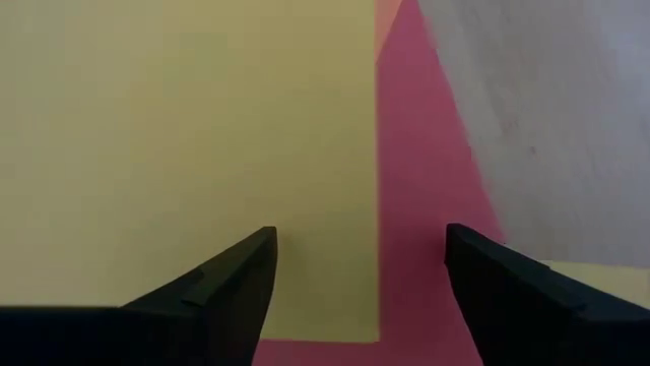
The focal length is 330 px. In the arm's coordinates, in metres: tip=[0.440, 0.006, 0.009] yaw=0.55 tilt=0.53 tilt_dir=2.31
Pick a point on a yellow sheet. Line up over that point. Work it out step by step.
Yellow sheet: at (183, 153)
Where the gripper would land: (357, 240)
Gap right in the picture ≈ -0.067 m
Gap up in the picture ≈ 0.033 m
Picture right, in the arm's axes = (cos(yaw), sin(yaw)) = (cos(0.55), sin(0.55)) = (0.853, 0.523)
Picture up, in the arm's axes = (-sin(yaw), cos(yaw)) = (-0.523, 0.853)
Move = gap right × picture right + gap up × picture up = -0.067 × (0.853, 0.523) + 0.033 × (-0.523, 0.853) = (-0.074, -0.007) m
New position = tip + move = (0.440, 0.006) + (-0.074, -0.007) = (0.366, -0.001) m
Distance to move = √((-0.074)² + (-0.007)²) = 0.074 m
Already lined up (within 0.02 m)? 0.074 ≥ 0.02, so no
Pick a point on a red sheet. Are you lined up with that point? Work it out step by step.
Red sheet: at (416, 203)
Where the gripper would land: (357, 240)
Gap right in the picture ≈ 0.021 m
Gap up in the picture ≈ 0.013 m
Picture right, in the arm's axes = (cos(yaw), sin(yaw)) = (cos(0.55), sin(0.55)) = (0.853, 0.523)
Picture up, in the arm's axes = (-sin(yaw), cos(yaw)) = (-0.523, 0.853)
Move = gap right × picture right + gap up × picture up = 0.021 × (0.853, 0.523) + 0.013 × (-0.523, 0.853) = (0.011, 0.022) m
New position = tip + move = (0.440, 0.006) + (0.011, 0.022) = (0.451, 0.028) m
Distance to move = √(0.011² + 0.022²) = 0.025 m
Lined up (within 0.02 m)? 0.025 ≥ 0.02, so no
